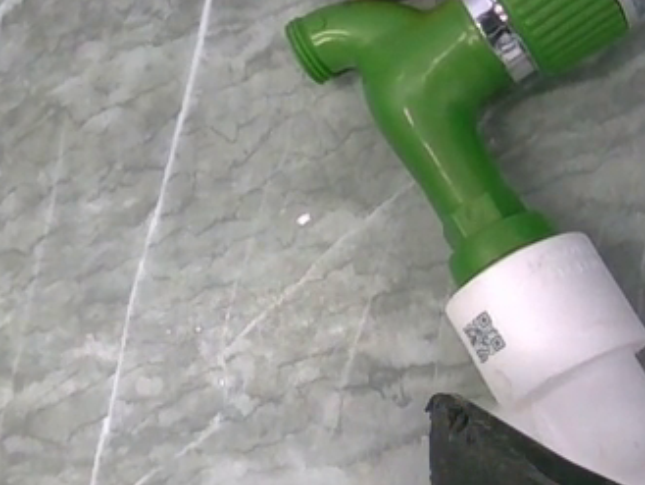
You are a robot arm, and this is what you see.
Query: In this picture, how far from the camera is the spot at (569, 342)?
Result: 19 cm
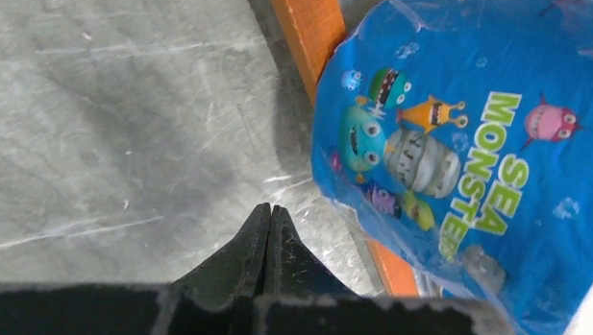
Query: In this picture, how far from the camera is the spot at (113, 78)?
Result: 13 cm
